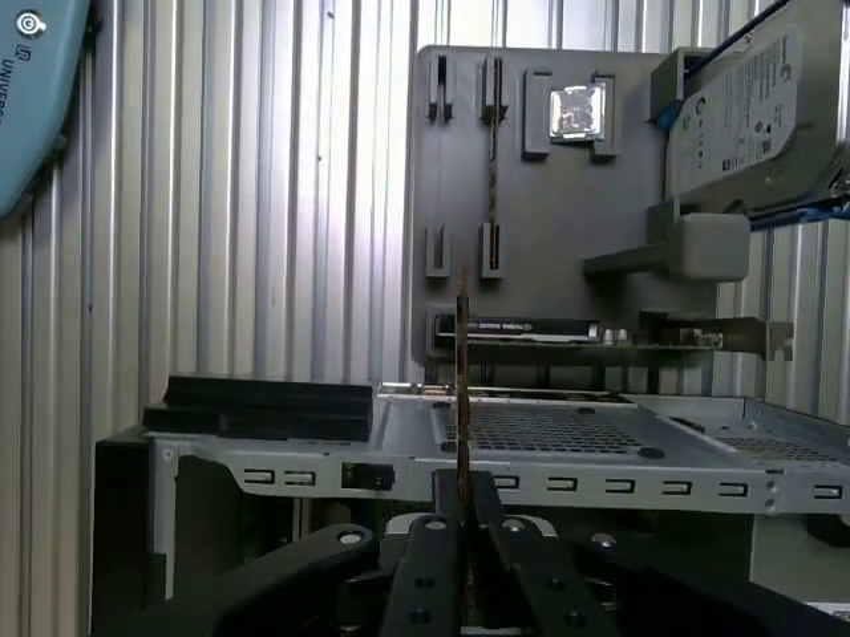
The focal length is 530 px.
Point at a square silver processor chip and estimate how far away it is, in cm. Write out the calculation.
Location: (577, 106)
Edge pixels: (577, 86), (577, 141)
Span in pixels = 141 − 86 = 55 px
Real span ≈ 3.6 cm
Distance from the camera = focal length × real span ÷ span in pixels = 530 × 3.6 ÷ 55 = 34.7 cm
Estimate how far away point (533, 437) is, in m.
0.235
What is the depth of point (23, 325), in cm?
35.6
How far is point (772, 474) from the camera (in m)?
0.199
